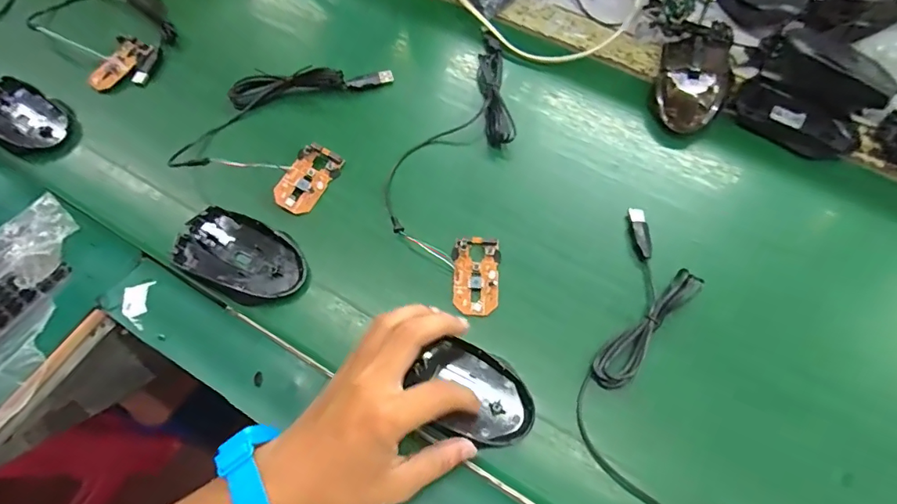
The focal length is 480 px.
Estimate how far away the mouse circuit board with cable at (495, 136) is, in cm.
43.2
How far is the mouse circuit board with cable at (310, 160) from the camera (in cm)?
45.2
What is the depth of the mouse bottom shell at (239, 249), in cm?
39.5
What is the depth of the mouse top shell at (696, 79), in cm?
45.1
